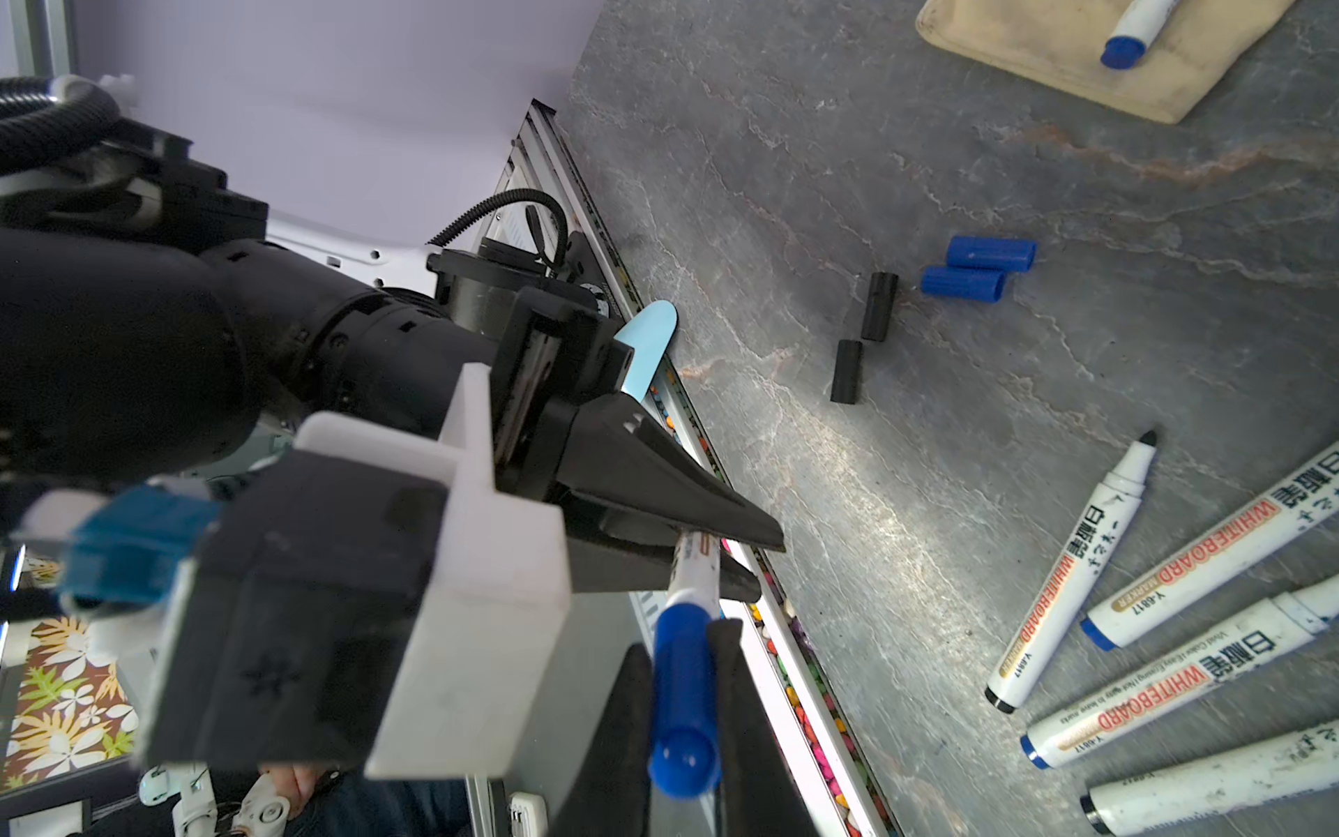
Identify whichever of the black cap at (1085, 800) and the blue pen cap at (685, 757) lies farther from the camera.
The black cap.
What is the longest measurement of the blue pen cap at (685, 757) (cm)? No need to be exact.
3 cm.
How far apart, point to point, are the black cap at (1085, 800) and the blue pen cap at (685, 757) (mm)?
220 mm.
